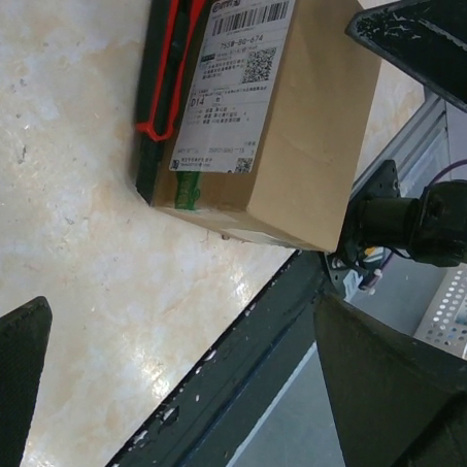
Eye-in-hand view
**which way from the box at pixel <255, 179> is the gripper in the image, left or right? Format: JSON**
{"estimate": "left"}

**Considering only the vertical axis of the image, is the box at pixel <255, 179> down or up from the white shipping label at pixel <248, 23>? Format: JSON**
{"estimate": "down"}

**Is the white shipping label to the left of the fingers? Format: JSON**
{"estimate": false}

